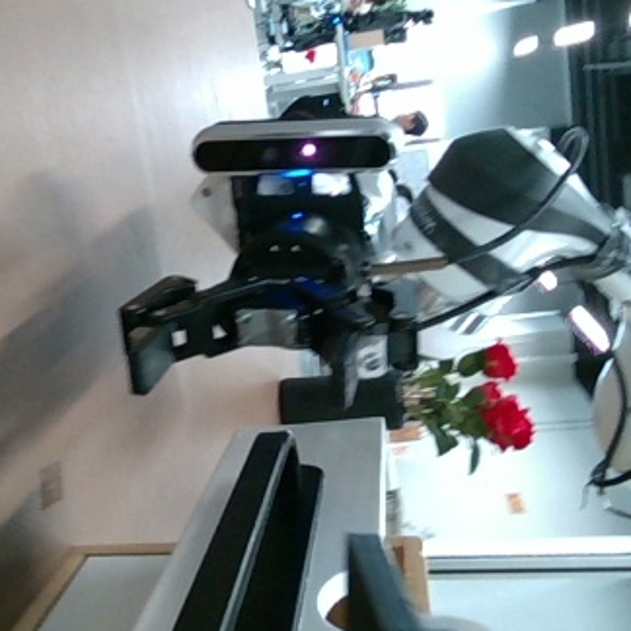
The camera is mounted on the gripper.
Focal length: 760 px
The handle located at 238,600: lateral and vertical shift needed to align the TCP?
Right: 0.7 inches; down: 1.3 inches.
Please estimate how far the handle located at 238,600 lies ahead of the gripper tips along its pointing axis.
~1.8 inches.
